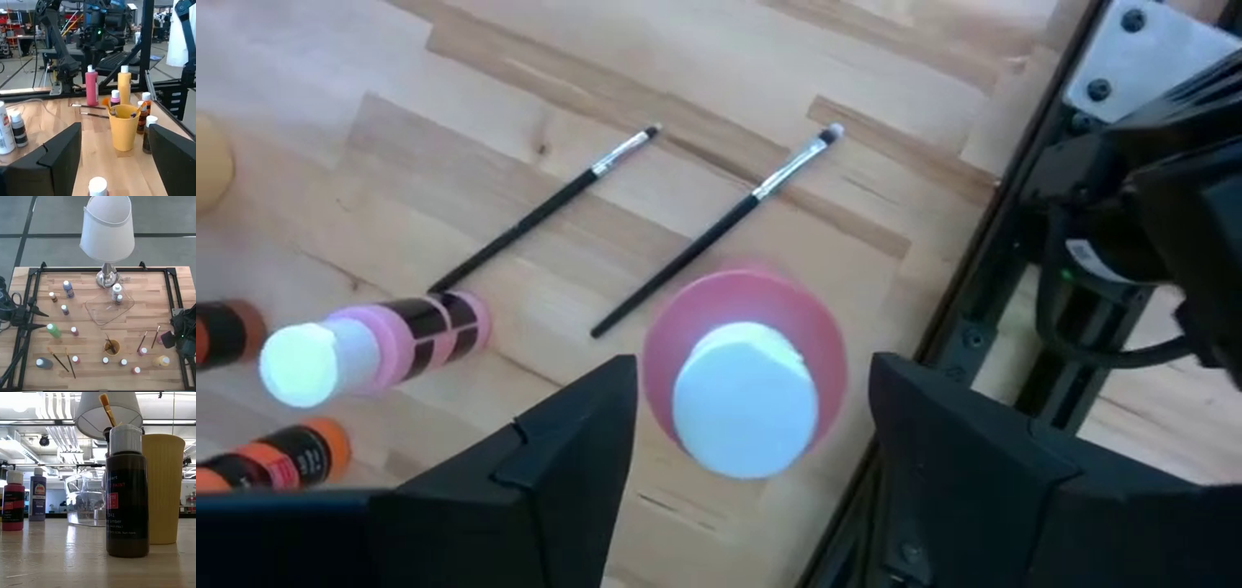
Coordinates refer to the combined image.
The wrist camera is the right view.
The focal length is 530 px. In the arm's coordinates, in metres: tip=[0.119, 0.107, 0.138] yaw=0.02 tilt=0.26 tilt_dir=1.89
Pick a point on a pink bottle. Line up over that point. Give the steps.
Pink bottle: pixel (736, 326)
Where the gripper would land: (766, 380)
Gap right in the picture ≈ -0.006 m
Gap up in the picture ≈ 0.010 m
Picture right, in the arm's axes = (cos(yaw), sin(yaw)) = (cos(0.02), sin(0.02)) = (1.000, 0.020)
Picture up, in the arm's axes = (-sin(yaw), cos(yaw)) = (-0.020, 1.000)
Move = gap right × picture right + gap up × picture up = -0.006 × (1.000, 0.020) + 0.010 × (-0.020, 1.000) = (-0.006, 0.010) m
New position = tip + move = (0.119, 0.107) + (-0.006, 0.010) = (0.113, 0.117) m
Distance to move = √((-0.006)² + 0.010²) = 0.012 m
Lined up already (within 0.02 m)? 0.012 < 0.02, so yes
